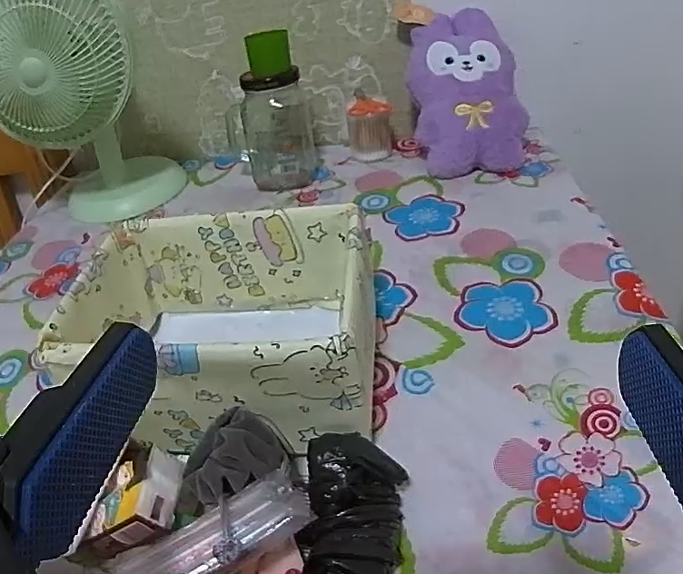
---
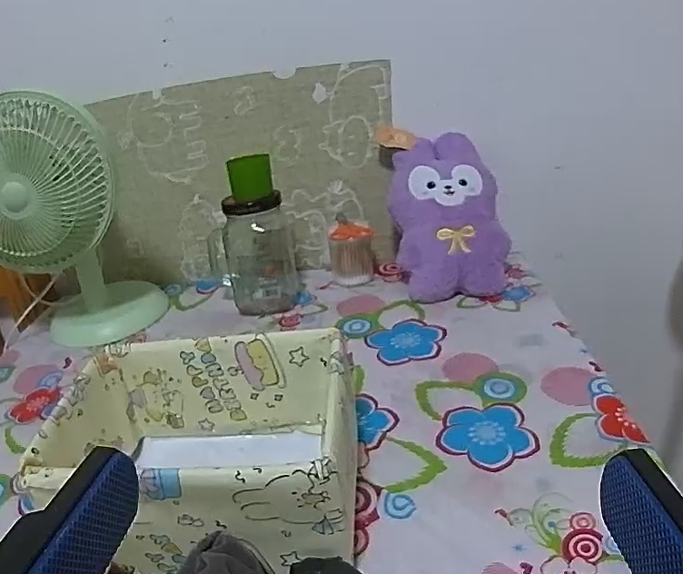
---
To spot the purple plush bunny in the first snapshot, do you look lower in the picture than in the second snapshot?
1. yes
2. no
2

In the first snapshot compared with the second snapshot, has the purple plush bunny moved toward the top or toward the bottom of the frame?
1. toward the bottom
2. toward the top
2

